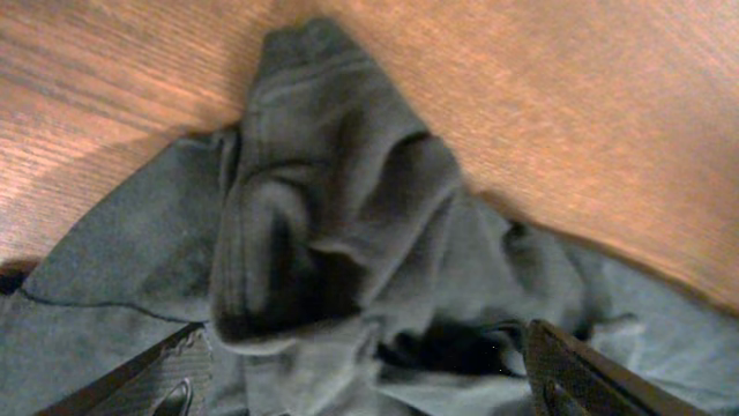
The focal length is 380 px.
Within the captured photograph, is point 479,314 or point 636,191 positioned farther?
point 636,191

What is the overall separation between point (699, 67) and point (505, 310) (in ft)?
0.723

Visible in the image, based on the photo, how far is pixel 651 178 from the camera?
0.253 meters

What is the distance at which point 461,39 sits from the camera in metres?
0.182

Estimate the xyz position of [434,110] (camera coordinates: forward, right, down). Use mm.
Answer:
(183, 31, -48)

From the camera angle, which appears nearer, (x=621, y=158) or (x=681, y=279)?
(x=621, y=158)

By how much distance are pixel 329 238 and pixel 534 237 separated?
0.122m

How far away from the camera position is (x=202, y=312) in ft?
0.502

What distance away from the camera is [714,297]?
1.012 ft

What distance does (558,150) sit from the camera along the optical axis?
21.7cm

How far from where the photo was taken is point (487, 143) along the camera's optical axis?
0.648 ft

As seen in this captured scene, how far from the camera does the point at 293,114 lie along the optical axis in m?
0.154

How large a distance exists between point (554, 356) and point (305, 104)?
0.410ft

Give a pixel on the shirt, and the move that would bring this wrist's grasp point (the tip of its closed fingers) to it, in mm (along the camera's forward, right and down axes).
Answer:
(335, 232), offset (54, -13, -24)

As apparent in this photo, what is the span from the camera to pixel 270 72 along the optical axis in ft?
0.490

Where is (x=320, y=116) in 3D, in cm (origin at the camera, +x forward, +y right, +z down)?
(15.6, -2.1, -3.9)

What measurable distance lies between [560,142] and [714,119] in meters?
0.149

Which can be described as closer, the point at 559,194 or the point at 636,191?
the point at 559,194
